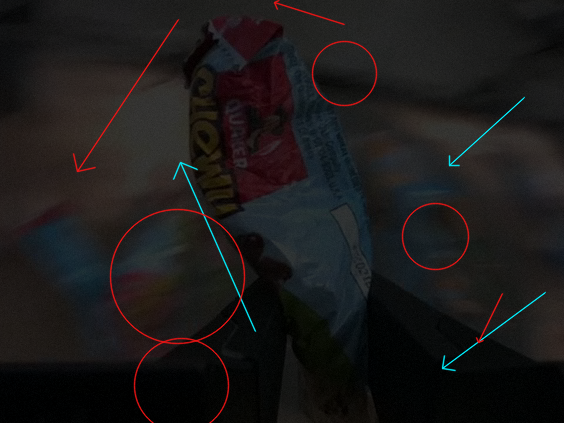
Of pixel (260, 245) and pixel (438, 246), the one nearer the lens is pixel (260, 245).
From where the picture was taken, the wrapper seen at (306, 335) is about 0.082 metres away.
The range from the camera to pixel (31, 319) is 0.234 metres.
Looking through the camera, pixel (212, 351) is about 0.060 metres away.
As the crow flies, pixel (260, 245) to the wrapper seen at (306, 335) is 0.022 metres.
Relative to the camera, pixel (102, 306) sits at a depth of 0.253 metres.
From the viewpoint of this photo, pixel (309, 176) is 0.090 metres away.
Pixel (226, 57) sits 0.087 metres from the camera.
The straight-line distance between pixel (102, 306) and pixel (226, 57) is 0.221 metres.
